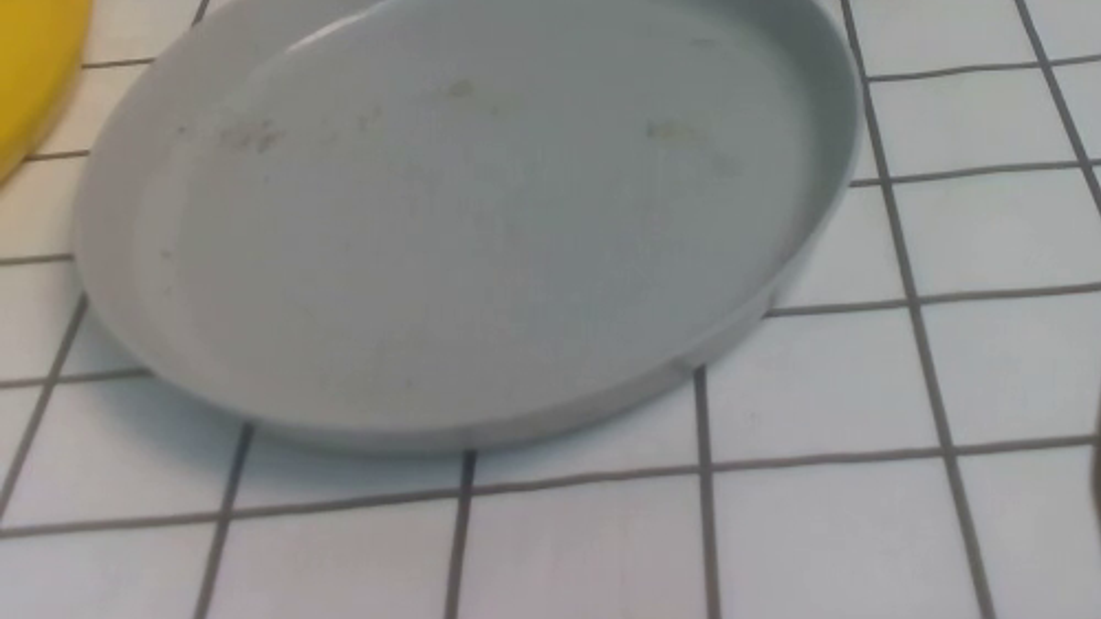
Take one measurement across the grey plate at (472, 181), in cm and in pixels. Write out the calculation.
Actual size ≈ 18.3 cm
Edge pixels: (78, 262), (857, 106)
Apparent size = √((857 − 78)² + (262 − 106)²) = 794 px
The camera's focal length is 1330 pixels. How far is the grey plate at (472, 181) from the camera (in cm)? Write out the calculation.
Depth = focal length × actual size ÷ apparent size = 1330 × 18.3 ÷ 794 = 30.7 cm
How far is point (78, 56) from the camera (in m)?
0.369
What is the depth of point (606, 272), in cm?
30.6
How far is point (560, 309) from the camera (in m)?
0.299
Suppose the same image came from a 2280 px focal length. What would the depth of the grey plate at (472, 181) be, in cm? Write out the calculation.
Depth = focal length × actual size ÷ apparent size = 2280 × 18.3 ÷ 794 = 52.5 cm
